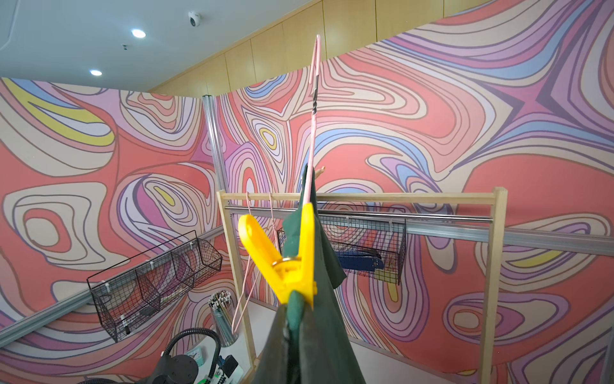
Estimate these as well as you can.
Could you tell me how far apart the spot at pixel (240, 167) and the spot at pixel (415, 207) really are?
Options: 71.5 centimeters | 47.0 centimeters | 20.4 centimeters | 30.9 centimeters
71.5 centimeters
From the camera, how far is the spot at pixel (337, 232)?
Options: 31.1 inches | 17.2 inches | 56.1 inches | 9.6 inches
31.1 inches
